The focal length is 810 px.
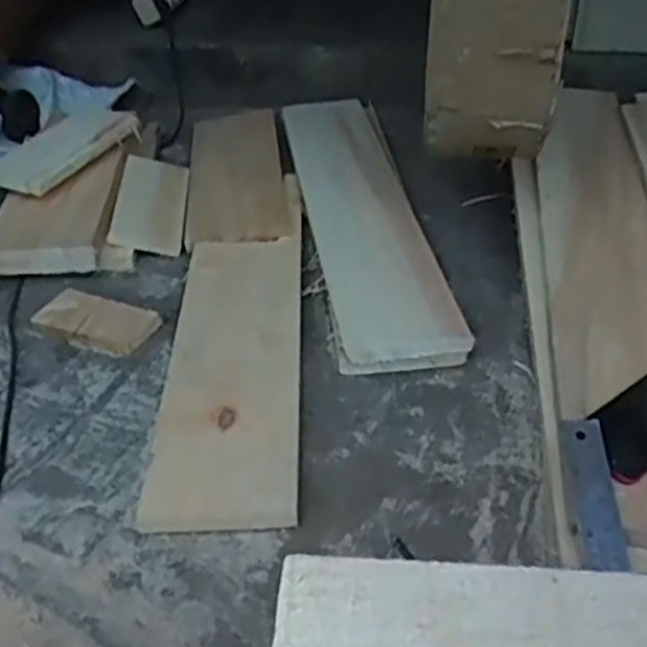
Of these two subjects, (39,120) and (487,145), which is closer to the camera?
(487,145)

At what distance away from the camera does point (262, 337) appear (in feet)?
3.029

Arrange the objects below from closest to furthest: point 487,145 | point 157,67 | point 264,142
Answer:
point 487,145, point 264,142, point 157,67

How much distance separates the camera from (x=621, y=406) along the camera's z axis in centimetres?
75.5

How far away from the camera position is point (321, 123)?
1.294 metres

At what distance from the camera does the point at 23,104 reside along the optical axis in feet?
4.360

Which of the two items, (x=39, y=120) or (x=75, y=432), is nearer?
(x=75, y=432)

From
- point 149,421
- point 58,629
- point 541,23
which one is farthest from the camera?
point 149,421

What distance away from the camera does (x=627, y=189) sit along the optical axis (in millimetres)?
981

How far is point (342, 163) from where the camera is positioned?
3.864 feet

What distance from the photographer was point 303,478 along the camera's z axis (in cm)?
79.3

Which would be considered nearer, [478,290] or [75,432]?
[75,432]

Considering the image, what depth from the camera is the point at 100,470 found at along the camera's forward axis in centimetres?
81.5

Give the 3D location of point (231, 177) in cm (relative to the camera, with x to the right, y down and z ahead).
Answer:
(-13.3, -21.2, 117.9)

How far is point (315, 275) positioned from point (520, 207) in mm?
285

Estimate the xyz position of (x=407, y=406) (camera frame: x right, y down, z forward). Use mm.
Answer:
(92, 90, 879)

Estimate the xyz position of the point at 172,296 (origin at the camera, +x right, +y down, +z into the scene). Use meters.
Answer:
(-0.190, -0.034, 1.029)

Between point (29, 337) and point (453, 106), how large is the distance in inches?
21.99

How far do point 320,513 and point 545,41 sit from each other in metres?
0.510

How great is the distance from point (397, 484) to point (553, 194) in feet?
1.400

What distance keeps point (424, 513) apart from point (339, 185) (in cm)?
53.8

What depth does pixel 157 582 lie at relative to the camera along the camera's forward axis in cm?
70.9

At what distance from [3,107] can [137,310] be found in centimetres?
56.6
